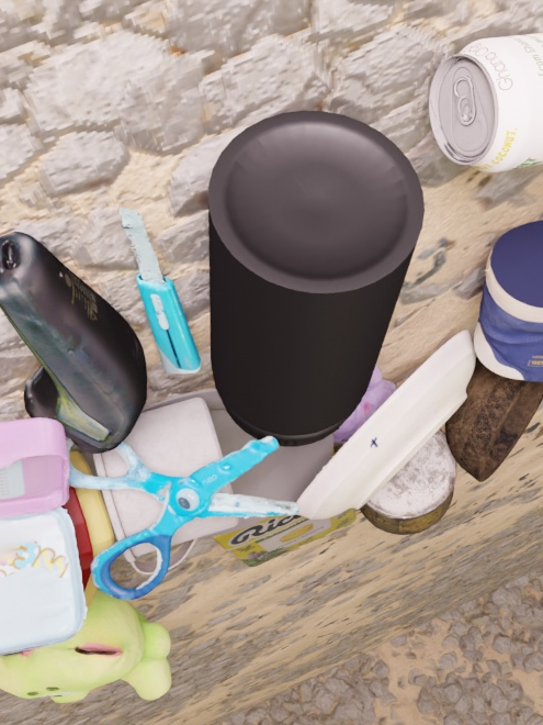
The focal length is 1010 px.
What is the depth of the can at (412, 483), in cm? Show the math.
Opposite edges: (371, 523), (449, 446)
Physical span across the line of sight ≈ 9.4 cm
Span in the image = √((449 - 371)² + (523 - 446)²) = 110 px
Depth = focal length · physical span / span in the image = 1010 · 9.4 / 110 = 86.3 cm
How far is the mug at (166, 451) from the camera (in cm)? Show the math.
Opposite edges: (148, 406), (191, 541)
Physical span across the line of sight ≈ 8.4 cm
Span in the image = √((191 - 148)² + (541 - 406)²) = 142 px
Depth = focal length · physical span / span in the image = 1010 · 8.4 / 142 = 59.7 cm
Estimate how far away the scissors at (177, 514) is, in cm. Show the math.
Opposite edges: (115, 598), (295, 502)
Physical span across the line of sight ≈ 10.8 cm
Span in the image = √((295 - 115)² + (598 - 502)²) = 204 px
Depth = focal length · physical span / span in the image = 1010 · 10.8 / 204 = 53.5 cm
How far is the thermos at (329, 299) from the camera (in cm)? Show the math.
Opposite edges: (306, 111), (306, 445)
Physical span across the line of sight ≈ 16.1 cm
Span in the image = 445 - 111 = 334 px
Depth = focal length · physical span / span in the image = 1010 · 16.1 / 334 = 48.7 cm
